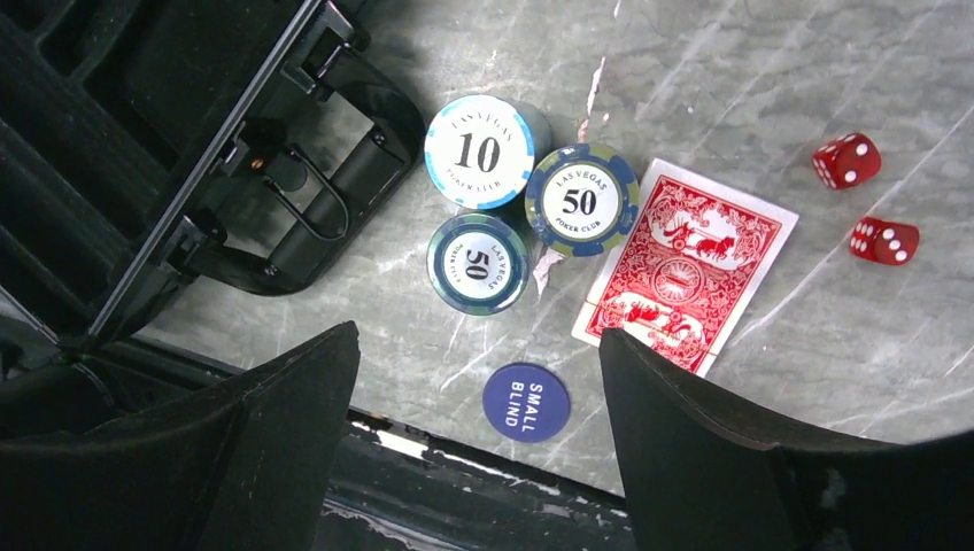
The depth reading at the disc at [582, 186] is 17.3 centimetres.
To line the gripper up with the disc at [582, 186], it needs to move 3.6 centimetres right.
